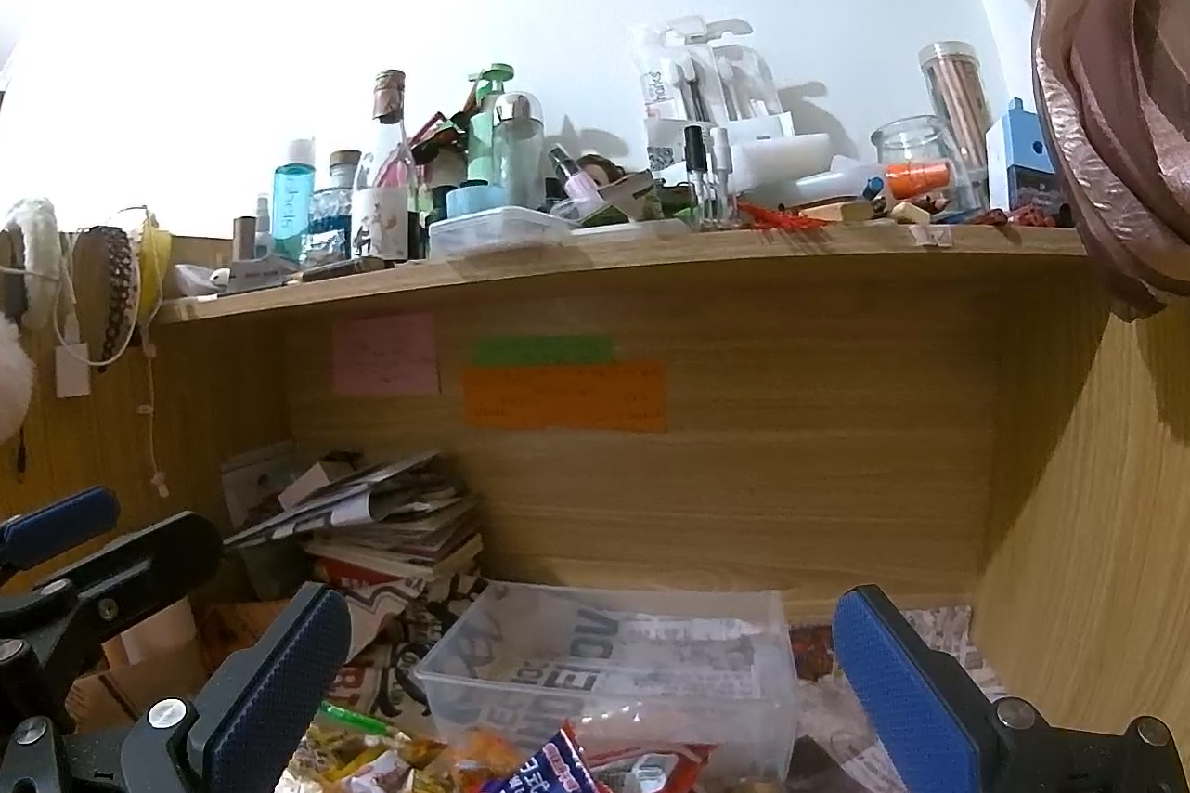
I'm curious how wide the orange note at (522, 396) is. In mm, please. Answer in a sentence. The orange note at (522, 396) is roughly 59 mm across.
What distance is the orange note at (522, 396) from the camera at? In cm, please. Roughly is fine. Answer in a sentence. From where the picture was taken, the orange note at (522, 396) is about 56 cm away.
